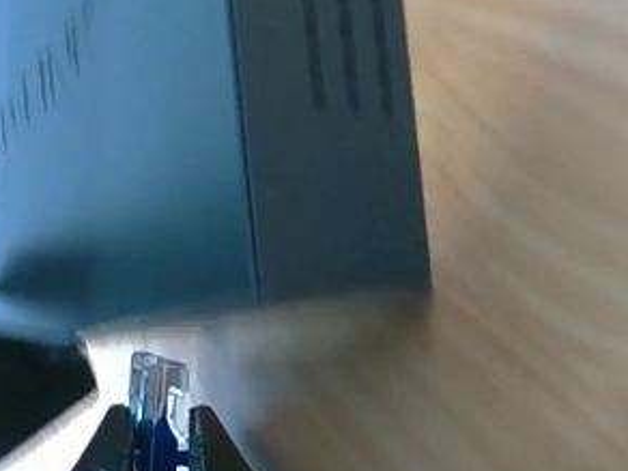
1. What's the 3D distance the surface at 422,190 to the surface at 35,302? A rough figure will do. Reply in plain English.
The Euclidean distance from the surface at 422,190 to the surface at 35,302 measures 90 mm.
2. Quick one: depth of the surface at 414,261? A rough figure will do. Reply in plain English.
Along the camera's viewing axis, the surface at 414,261 is 104 mm out.
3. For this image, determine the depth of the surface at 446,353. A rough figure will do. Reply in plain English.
In camera coordinates, the surface at 446,353 has a depth of 104 mm.
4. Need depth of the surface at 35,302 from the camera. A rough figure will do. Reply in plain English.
The surface at 35,302 is at a depth of 162 mm.
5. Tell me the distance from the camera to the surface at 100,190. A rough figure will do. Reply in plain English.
The distance between the lens and the surface at 100,190 is 130 mm.
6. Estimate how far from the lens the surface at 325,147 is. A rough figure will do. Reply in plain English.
The distance between the lens and the surface at 325,147 is 99 mm.
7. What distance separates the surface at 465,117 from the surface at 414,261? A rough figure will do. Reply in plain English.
Going straight from the surface at 465,117 to the surface at 414,261 covers 18 mm.
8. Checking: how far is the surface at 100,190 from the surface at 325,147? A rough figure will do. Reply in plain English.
Taking depth into account, the surface at 100,190 and the surface at 325,147 are 46 mm apart.
